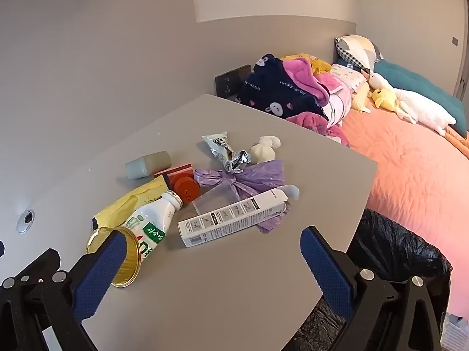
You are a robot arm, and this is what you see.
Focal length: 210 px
Q: Would a person facing the camera need to reach to their left to get the black bin bag @ (381,246)?
A: yes
Q: To fix the centring error on the black bin bag @ (381,246), should the camera be rotated left or right?
A: right
